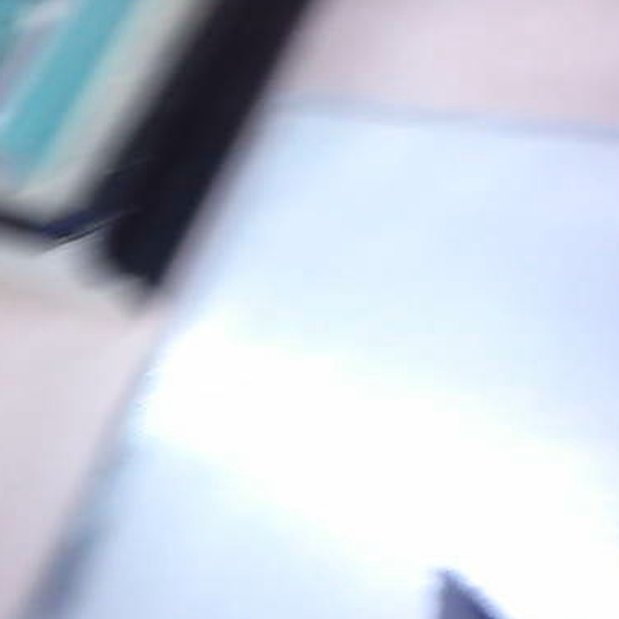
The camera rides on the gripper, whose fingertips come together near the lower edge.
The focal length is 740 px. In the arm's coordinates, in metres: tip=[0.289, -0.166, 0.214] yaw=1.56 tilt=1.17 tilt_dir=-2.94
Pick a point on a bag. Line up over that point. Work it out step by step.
Bag: at (411, 395)
Where the gripper would land: below the picture
Gap right in the picture ≈ 0.007 m
Gap up in the picture ≈ 0.117 m
Picture right, in the arm's axes = (cos(yaw), sin(yaw)) = (cos(1.56), sin(1.56)) = (0.011, 1.000)
Picture up, in the arm's axes = (-sin(yaw), cos(yaw)) = (-1.000, 0.011)
Move = gap right * picture right + gap up * picture up = 0.007 * (0.011, 1.000) + 0.117 * (-1.000, 0.011) = (-0.117, 0.008) m
New position = tip + move = (0.289, -0.166) + (-0.117, 0.008) = (0.172, -0.158) m
Length of the move = sqrt((-0.117)^2 + 0.008^2) = 0.117 m
Lined up before the move (within 0.02 m)? 0.117 >= 0.02, so no
